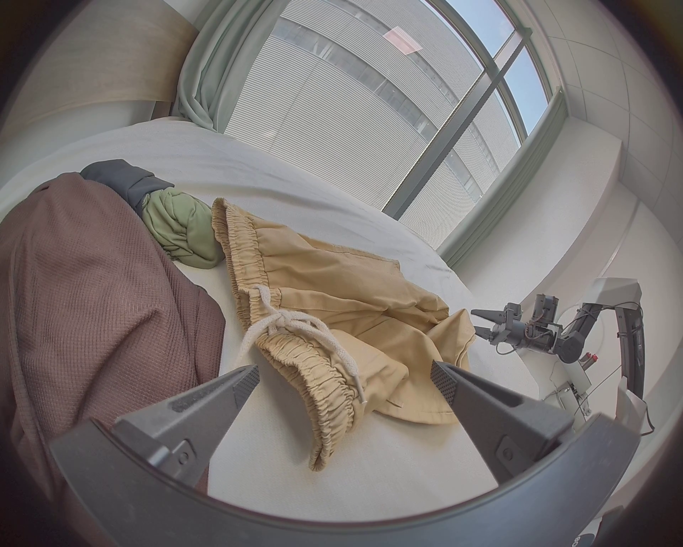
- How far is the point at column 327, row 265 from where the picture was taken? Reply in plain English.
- Looking through the camera, the point at column 327, row 265 is about 0.178 m away.
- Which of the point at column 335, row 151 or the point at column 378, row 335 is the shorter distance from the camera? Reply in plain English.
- Of the point at column 335, row 151 and the point at column 378, row 335, the lower depth value goes to the point at column 378, row 335.
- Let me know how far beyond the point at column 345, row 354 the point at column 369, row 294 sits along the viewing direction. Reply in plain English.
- Relative to the point at column 345, row 354, the point at column 369, row 294 is further back by 0.057 m.
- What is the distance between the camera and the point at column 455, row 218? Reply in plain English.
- From the look of it, the point at column 455, row 218 is 1.598 m from the camera.
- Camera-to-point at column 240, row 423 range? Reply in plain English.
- The distance between the camera and the point at column 240, row 423 comes out to 0.107 m.
